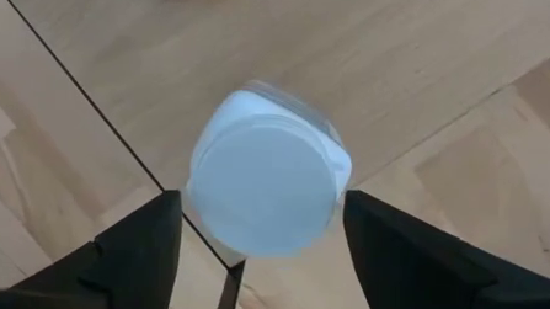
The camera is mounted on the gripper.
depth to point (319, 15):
177 mm
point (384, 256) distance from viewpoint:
88 mm
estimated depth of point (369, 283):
96 mm
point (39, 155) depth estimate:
246 mm
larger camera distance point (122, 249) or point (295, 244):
Point (295, 244)
